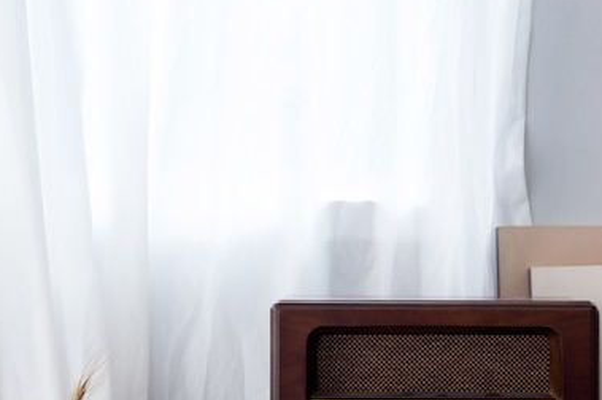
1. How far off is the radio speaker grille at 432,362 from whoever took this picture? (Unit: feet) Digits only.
4.6
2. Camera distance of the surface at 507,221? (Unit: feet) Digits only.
5.3
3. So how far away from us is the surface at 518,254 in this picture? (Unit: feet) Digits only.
5.3
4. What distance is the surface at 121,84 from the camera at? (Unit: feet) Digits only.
5.2
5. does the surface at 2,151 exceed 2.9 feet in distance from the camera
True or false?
True.
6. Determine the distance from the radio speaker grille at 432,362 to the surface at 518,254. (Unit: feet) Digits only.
0.9
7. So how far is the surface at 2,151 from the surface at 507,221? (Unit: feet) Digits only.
1.9
